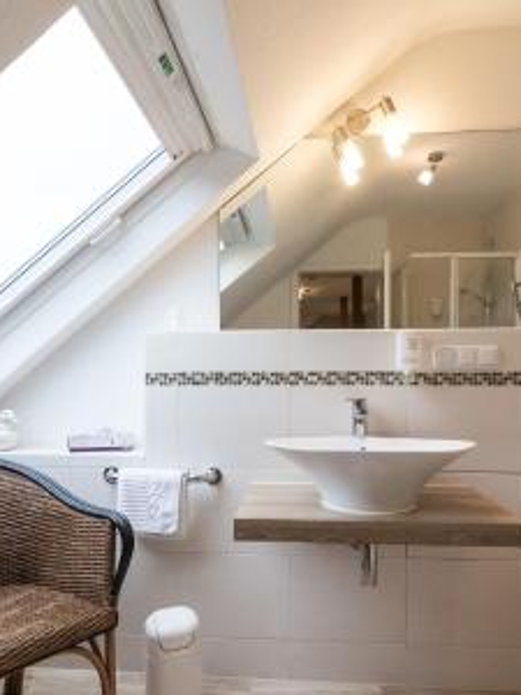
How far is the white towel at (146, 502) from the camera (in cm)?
181.7
